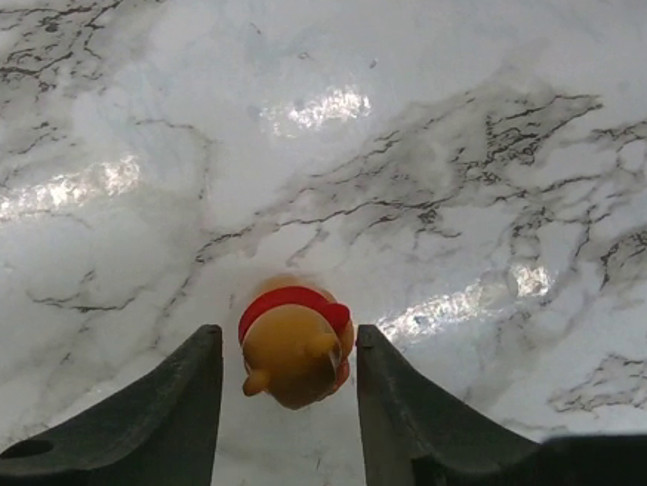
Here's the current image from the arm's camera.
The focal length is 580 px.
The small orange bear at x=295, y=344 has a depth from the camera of 13.1 cm.
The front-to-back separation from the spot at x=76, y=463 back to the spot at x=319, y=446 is 11.8 cm.
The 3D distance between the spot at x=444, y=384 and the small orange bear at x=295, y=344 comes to 7.8 cm.
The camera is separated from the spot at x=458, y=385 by 18.9 cm.
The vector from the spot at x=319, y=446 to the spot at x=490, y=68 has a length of 13.1 cm.
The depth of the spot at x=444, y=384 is 18.9 cm.
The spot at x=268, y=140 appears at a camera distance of 17.5 cm.
